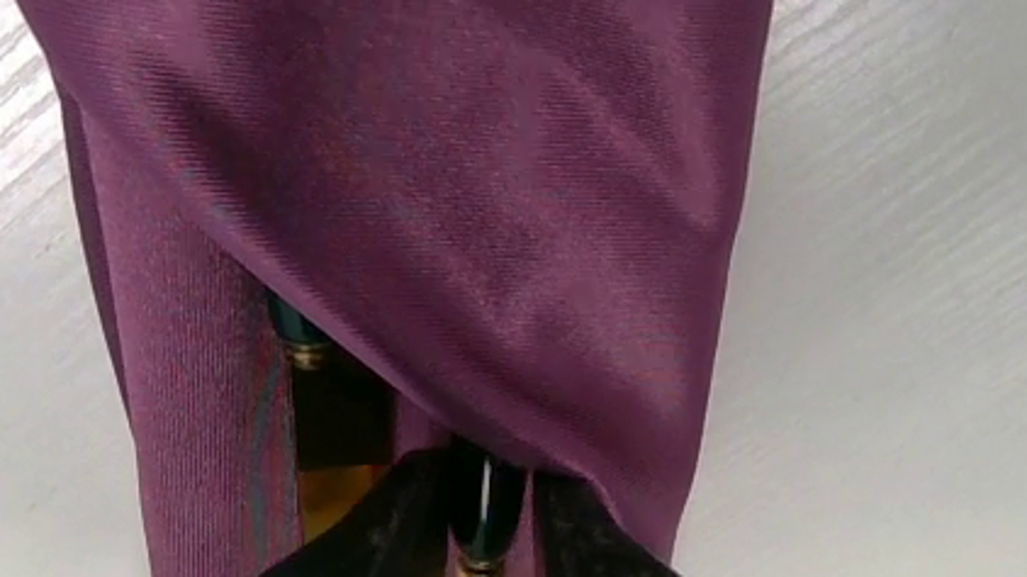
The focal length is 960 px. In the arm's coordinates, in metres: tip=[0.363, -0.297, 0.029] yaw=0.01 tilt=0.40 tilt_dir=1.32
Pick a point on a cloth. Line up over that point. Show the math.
Cloth: at (402, 37)
Spot straight below the gripper: (487, 465)
Gap right in the picture ≈ -0.008 m
Gap up in the picture ≈ 0.067 m
Picture right, in the arm's axes = (cos(yaw), sin(yaw)) = (cos(0.01), sin(0.01)) = (1.000, 0.010)
Picture up, in the arm's axes = (-sin(yaw), cos(yaw)) = (-0.010, 1.000)
Move = gap right * picture right + gap up * picture up = -0.008 * (1.000, 0.010) + 0.067 * (-0.010, 1.000) = (-0.009, 0.067) m
New position = tip + move = (0.363, -0.297) + (-0.009, 0.067) = (0.354, -0.230) m
Distance to move = sqrt((-0.009)^2 + 0.067^2) = 0.068 m
Lined up to begin with (within 0.02 m)? 0.068 >= 0.02, so no
